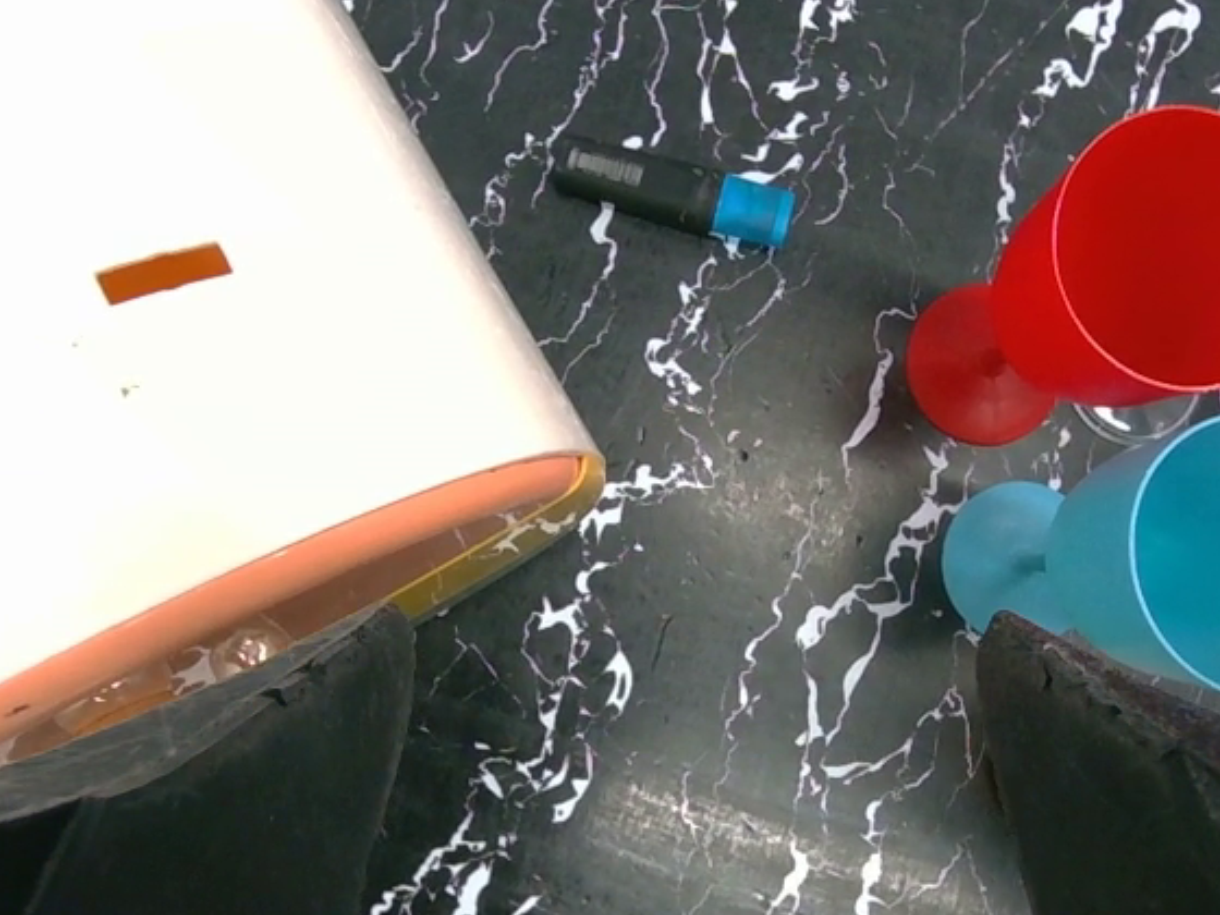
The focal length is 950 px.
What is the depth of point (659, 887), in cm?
40.9
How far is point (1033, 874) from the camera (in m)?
0.13
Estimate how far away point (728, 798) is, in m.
0.41
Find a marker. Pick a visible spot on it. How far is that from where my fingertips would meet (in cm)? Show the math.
Where the fingertips would meet: pixel (691, 631), depth ~ 14.9 cm
Marker: pixel (672, 194), depth ~ 41.1 cm
Forward = object depth - fingertip depth = 41.1 - 14.9 = 26.2 cm
Right of the fingertips ~ -1.3 cm
Down from the fingertips ~ -15.9 cm
Straight-line distance = sqrt(forward**2 + right**2 + down**2) = sqrt(26.2**2 + (-1.3)**2 + (-15.9)**2) = 30.7 cm
